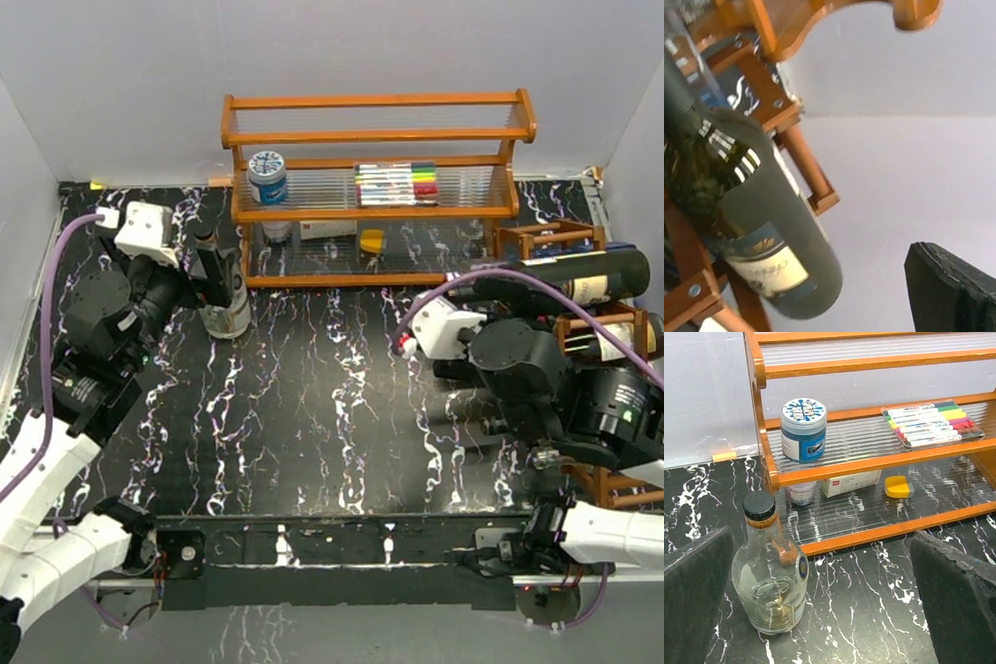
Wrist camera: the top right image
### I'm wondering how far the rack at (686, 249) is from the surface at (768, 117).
0.113 m

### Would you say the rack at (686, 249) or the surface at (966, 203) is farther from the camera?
the surface at (966, 203)

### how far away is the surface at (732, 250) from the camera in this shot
0.303 m

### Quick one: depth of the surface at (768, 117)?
0.342 m

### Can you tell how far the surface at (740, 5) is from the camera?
0.588 m

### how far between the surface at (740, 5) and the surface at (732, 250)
0.388 m

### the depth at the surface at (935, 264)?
0.118 m

